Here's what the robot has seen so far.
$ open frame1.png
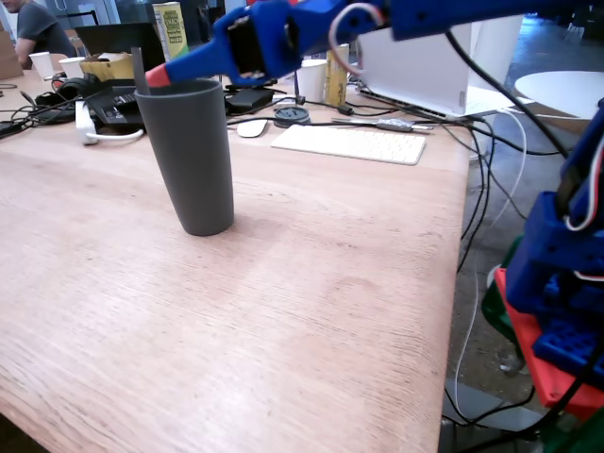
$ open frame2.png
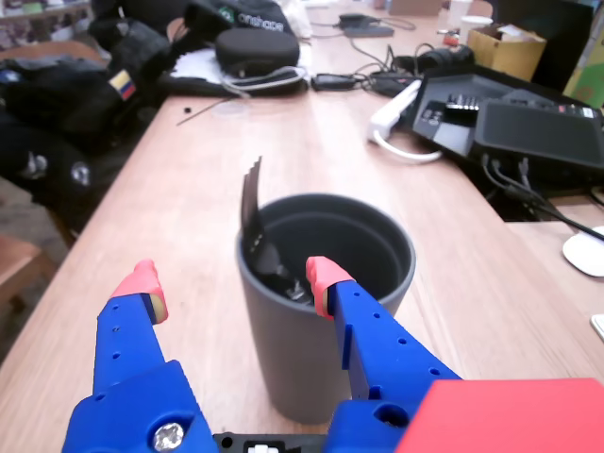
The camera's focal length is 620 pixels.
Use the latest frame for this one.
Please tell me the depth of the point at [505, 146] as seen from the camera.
~0.567 m.
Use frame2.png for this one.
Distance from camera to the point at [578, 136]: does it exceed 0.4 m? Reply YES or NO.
YES.
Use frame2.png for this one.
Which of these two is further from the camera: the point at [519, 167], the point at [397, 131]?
The point at [397, 131].
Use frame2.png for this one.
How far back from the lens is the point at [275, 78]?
~0.802 m.
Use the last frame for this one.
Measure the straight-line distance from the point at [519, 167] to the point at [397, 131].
~0.192 m.
